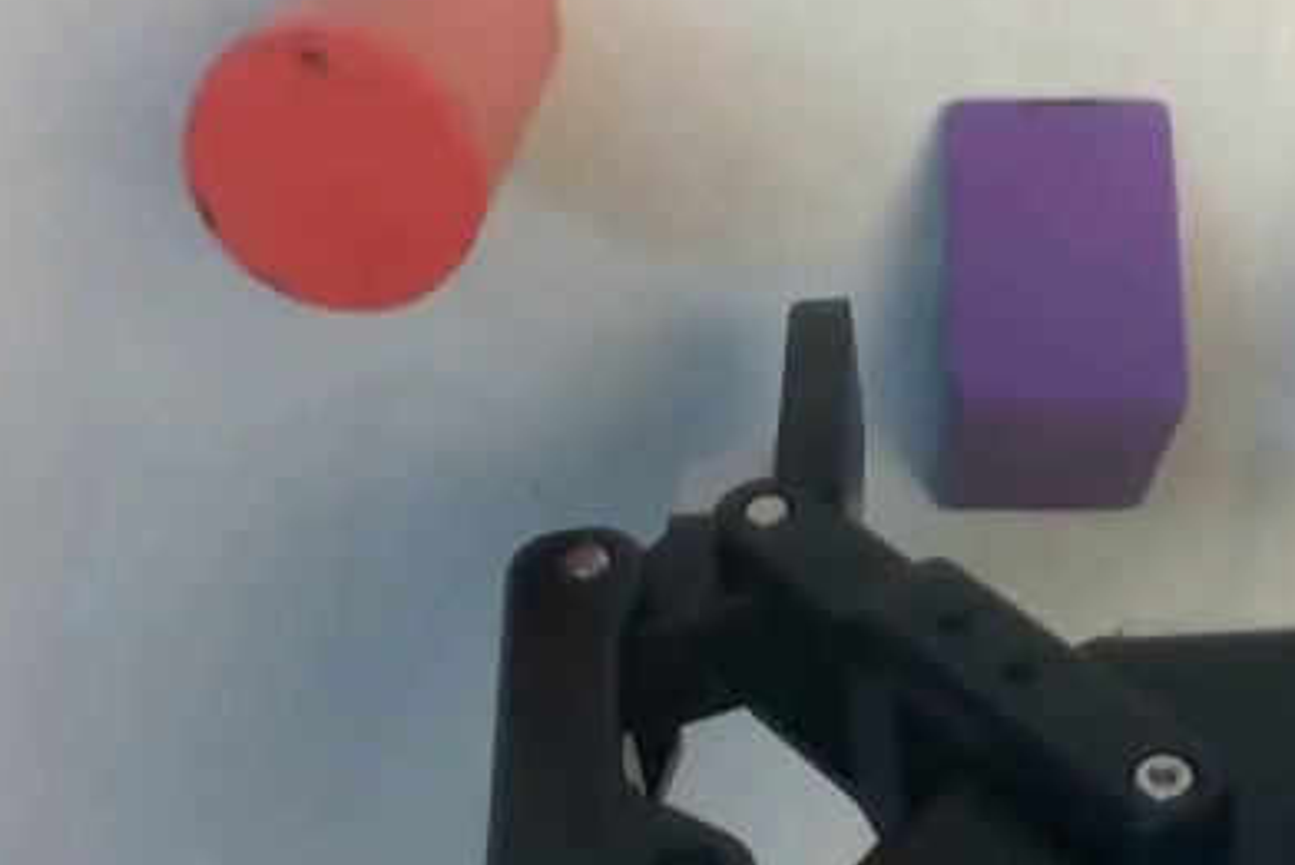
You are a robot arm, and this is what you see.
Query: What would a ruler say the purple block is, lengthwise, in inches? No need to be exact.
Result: around 2 in
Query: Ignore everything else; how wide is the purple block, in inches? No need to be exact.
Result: around 1 in
